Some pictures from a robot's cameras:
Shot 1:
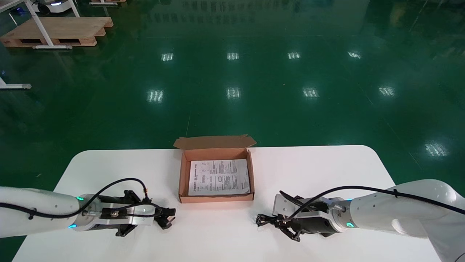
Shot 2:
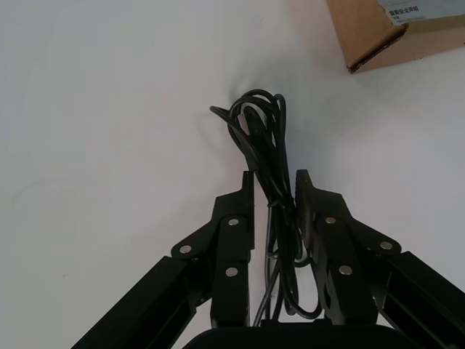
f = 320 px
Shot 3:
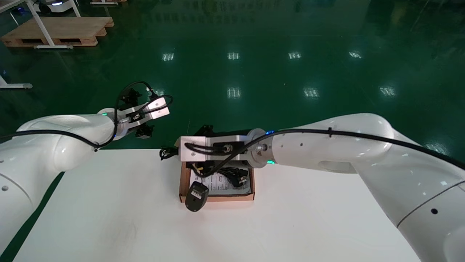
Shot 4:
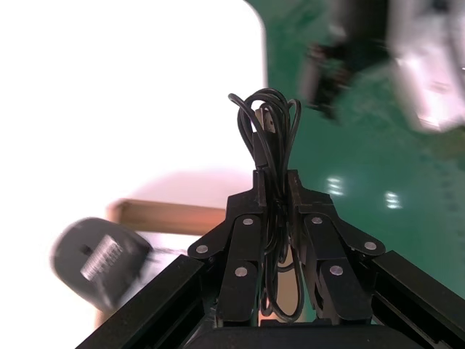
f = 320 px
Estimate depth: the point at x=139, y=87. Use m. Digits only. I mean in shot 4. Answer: 0.423
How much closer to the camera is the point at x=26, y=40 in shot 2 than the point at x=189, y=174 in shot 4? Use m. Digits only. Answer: 0.262
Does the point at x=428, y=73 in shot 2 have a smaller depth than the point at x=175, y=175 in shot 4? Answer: yes
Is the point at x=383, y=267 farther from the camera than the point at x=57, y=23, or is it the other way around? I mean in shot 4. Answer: point at x=57, y=23
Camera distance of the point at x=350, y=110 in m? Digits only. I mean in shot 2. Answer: 0.209
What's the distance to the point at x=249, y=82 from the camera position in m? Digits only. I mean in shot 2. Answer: 0.198
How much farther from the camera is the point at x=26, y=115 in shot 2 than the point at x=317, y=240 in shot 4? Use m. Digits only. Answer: 0.072
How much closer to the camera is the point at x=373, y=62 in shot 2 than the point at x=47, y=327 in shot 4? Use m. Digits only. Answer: 0.121
